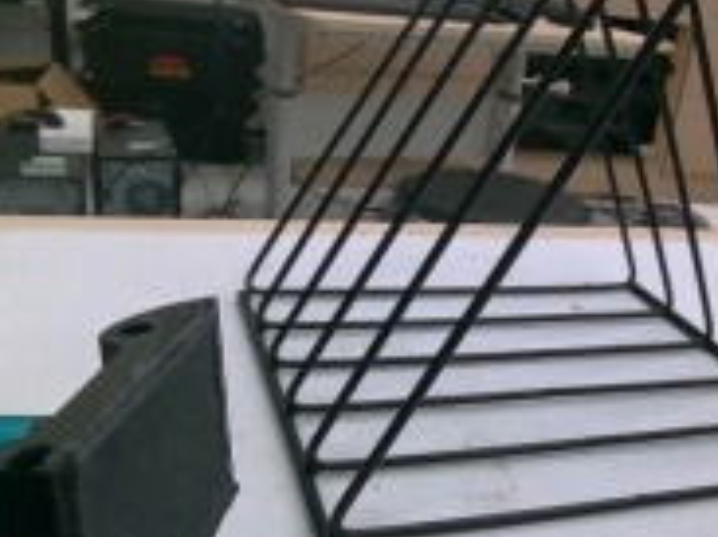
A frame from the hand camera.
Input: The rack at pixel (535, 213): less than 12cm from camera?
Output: nope
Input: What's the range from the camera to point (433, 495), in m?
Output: approx. 0.245m
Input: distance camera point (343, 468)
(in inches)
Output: approx. 10.0in
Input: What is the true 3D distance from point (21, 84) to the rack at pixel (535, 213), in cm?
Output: approx. 256.1cm
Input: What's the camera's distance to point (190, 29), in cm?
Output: approx. 268.4cm
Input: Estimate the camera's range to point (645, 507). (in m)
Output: approx. 0.245m
